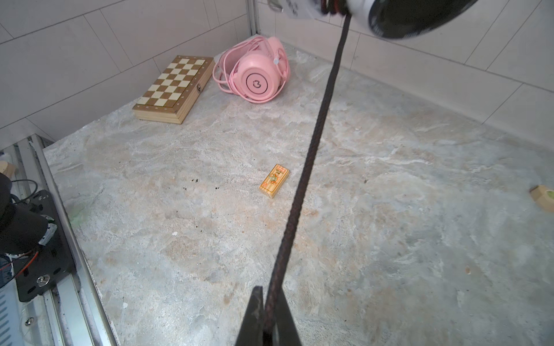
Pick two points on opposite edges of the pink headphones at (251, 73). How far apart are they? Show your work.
Physical size ≈ 16.8 cm
Endpoints: (240, 42), (263, 102)
Size in pixels = √((263 - 240)² + (102 - 42)²) = 64 px
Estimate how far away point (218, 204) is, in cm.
35.5
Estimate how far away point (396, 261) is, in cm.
28.6
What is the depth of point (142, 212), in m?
0.359
